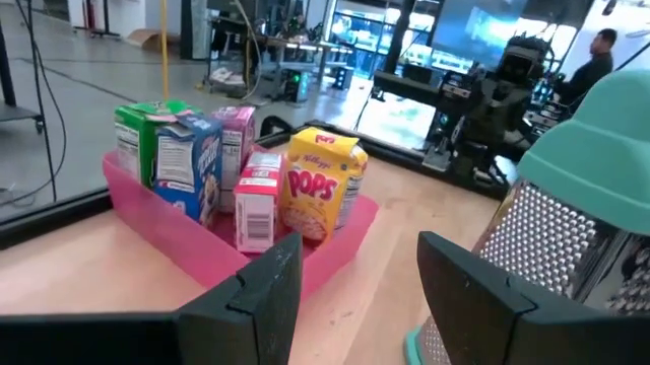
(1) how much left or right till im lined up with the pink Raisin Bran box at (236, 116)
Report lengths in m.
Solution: left: 0.113 m
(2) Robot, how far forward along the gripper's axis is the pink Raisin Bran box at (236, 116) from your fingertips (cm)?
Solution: 27.4 cm
